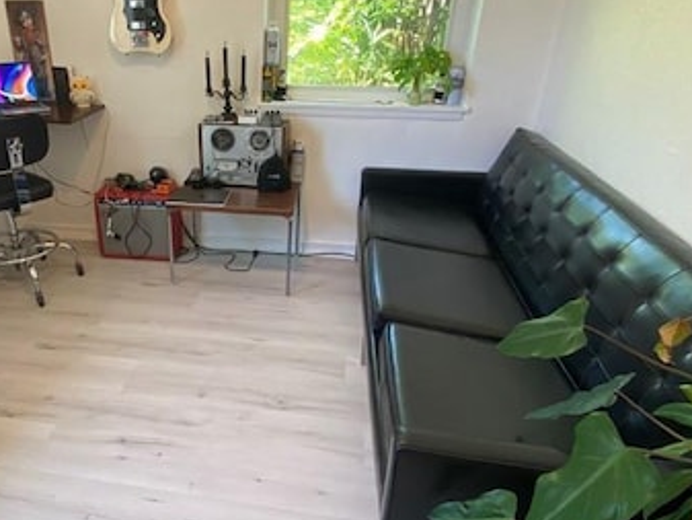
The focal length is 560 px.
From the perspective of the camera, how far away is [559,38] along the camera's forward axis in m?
2.70

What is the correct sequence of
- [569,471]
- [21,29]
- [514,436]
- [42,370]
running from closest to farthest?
[569,471]
[514,436]
[42,370]
[21,29]

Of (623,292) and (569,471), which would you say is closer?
(569,471)

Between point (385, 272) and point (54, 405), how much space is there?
51.3 inches

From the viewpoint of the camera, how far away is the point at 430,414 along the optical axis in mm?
1396

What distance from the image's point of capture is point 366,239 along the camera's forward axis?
2.37 m

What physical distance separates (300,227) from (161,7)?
1.37 meters

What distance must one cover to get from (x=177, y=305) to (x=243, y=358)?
533mm

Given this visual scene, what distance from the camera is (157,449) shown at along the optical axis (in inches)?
70.4

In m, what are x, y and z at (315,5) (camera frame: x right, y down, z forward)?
(-0.17, -1.29, 2.77)

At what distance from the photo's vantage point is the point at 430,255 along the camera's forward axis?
223 centimetres

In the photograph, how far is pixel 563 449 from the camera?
1355 millimetres

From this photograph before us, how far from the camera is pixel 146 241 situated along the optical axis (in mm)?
2939

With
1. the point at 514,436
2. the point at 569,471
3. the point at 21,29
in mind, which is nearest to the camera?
the point at 569,471

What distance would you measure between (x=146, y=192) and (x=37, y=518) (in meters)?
1.73

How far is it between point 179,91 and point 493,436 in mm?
2286

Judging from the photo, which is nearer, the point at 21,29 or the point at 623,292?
the point at 623,292

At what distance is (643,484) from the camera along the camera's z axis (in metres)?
0.90

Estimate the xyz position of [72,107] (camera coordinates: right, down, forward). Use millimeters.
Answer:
(-1425, -794, 2642)

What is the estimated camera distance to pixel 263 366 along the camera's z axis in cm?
224

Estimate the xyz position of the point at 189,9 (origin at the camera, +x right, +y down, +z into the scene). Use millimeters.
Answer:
(-792, -1264, 2645)

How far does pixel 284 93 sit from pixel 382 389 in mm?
1815

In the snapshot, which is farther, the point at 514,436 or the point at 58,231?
the point at 58,231
